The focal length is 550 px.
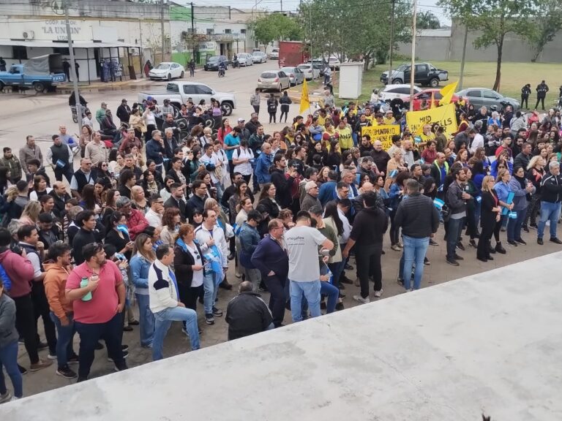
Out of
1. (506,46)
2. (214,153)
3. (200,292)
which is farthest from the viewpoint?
(506,46)

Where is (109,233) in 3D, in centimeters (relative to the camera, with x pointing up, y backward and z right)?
(-29, -719, -218)

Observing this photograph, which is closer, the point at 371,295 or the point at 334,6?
the point at 371,295

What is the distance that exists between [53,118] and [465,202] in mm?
21585

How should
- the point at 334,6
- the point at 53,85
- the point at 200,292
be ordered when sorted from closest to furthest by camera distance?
the point at 200,292 → the point at 53,85 → the point at 334,6

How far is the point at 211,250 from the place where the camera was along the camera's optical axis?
23.4ft

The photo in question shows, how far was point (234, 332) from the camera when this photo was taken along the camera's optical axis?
18.6ft

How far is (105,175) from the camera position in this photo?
10.2m

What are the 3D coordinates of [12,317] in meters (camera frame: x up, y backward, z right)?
(-1.02, -5.43, -2.55)

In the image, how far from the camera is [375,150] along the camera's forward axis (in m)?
11.5

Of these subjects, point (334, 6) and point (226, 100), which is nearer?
point (226, 100)

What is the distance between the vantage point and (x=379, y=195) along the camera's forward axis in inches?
359

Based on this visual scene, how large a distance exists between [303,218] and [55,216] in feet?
12.0

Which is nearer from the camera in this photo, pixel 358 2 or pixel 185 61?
pixel 358 2

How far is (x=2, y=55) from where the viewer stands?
3760 cm

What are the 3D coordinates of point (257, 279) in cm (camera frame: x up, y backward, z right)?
(-99, -795, -33)

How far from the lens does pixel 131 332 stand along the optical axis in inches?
287

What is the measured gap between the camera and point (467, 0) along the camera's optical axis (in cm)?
3328

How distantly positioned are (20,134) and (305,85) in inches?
467

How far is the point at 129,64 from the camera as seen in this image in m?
44.1

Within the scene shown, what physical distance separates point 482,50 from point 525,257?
63137 mm

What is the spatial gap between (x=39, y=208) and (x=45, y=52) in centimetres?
3483

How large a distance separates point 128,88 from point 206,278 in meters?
34.2
